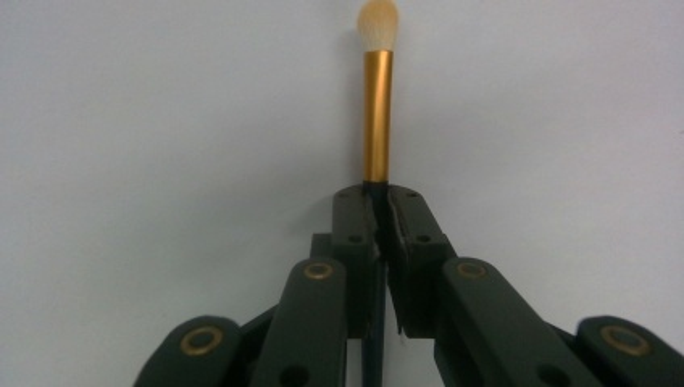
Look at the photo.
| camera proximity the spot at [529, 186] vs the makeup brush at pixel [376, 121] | the makeup brush at pixel [376, 121] |
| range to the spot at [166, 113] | 3.9in |
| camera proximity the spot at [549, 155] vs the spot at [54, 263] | the spot at [54, 263] |
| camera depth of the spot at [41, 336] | 4.0in |
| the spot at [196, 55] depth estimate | 3.9in |
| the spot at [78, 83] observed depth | 3.7in |
